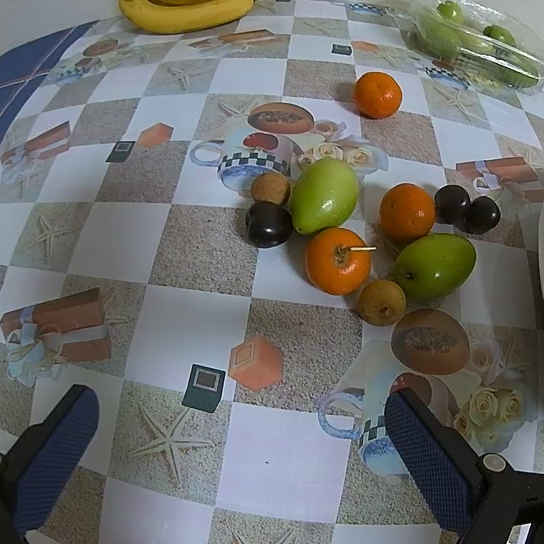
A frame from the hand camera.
<question>Suppose the dark fruit at (268,222) is pushed on its left side, camera view. Does it slide toward the green fruit at (433,265)?</question>
<answer>Yes.</answer>
<question>To give the green fruit at (433,265) more sideways clearance from the dark fruit at (268,222), which way should the green fruit at (433,265) be slid in the image, right or left?</question>
<answer>Right.</answer>
<question>Because of the brownish-yellow fruit at (380,303), which side of the frame is the safe lane, left or right?</question>
<answer>Left.</answer>
